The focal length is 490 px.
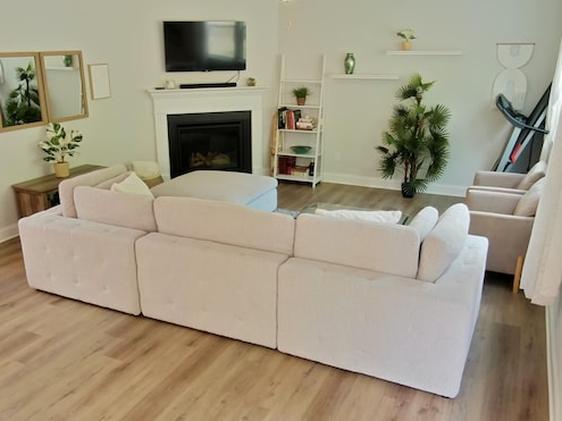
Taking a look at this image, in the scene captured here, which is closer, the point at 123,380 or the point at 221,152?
the point at 123,380

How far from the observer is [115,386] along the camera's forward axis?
269cm

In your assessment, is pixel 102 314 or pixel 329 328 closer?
pixel 329 328

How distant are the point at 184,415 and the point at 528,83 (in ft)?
17.1

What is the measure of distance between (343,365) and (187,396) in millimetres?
888

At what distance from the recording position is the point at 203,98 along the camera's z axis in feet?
21.4

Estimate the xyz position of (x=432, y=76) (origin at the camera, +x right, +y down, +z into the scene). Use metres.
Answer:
(1.84, -1.63, 6.13)

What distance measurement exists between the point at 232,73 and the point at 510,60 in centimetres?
338

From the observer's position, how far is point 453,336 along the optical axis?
8.22 ft

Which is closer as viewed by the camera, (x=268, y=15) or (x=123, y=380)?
(x=123, y=380)

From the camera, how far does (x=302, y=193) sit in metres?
6.50

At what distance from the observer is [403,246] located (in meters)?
2.66

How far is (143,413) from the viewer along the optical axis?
8.13 feet

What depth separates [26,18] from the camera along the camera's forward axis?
4.74m

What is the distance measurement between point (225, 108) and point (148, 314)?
3939 mm

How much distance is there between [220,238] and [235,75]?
13.5 feet

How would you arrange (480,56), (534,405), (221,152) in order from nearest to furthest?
(534,405) → (480,56) → (221,152)

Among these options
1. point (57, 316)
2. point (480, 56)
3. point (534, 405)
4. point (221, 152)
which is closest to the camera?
point (534, 405)

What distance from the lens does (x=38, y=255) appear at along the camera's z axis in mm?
3576

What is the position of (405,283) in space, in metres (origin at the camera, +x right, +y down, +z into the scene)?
(0.66, 0.38, 2.62)

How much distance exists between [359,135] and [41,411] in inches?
206

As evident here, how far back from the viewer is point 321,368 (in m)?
2.88

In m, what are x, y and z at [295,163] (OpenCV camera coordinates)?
(0.21, -0.66, 7.09)
